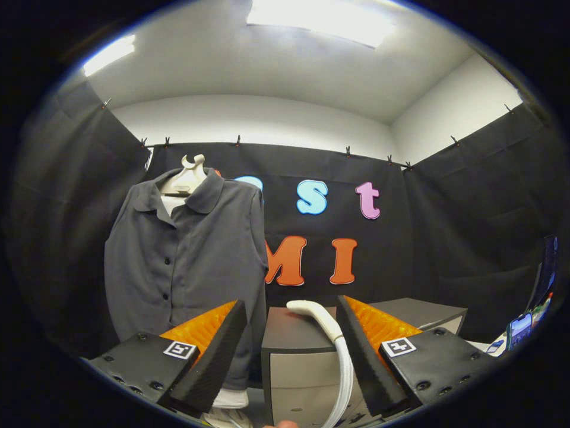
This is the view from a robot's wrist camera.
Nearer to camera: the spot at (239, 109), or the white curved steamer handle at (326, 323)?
the white curved steamer handle at (326, 323)
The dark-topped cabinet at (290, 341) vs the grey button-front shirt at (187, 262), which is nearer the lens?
the dark-topped cabinet
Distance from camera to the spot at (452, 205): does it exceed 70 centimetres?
yes
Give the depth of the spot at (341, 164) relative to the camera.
138 centimetres
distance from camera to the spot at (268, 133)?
215 centimetres
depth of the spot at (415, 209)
128 centimetres
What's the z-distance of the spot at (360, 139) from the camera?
231 centimetres
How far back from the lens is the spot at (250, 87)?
222 centimetres
